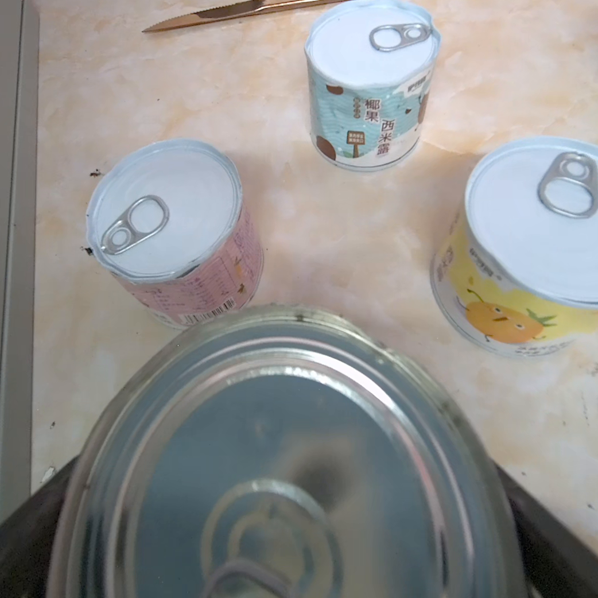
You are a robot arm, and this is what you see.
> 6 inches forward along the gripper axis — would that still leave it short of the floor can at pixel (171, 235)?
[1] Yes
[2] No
[2] No
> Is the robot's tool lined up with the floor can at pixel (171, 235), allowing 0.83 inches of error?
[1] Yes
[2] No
[2] No
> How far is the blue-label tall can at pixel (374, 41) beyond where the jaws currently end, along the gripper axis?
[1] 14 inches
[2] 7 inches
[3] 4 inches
[2] 7 inches
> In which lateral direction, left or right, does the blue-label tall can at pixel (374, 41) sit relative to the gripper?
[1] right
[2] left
[1] right
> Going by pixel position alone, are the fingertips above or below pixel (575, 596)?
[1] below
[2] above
[2] above
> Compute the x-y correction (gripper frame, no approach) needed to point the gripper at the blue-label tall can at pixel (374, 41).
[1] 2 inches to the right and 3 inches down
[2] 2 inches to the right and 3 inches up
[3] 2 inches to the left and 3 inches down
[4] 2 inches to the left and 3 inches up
[2] 2 inches to the right and 3 inches up
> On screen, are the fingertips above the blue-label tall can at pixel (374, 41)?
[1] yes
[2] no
[2] no
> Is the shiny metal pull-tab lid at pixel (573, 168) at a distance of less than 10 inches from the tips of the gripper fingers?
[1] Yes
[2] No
[1] Yes
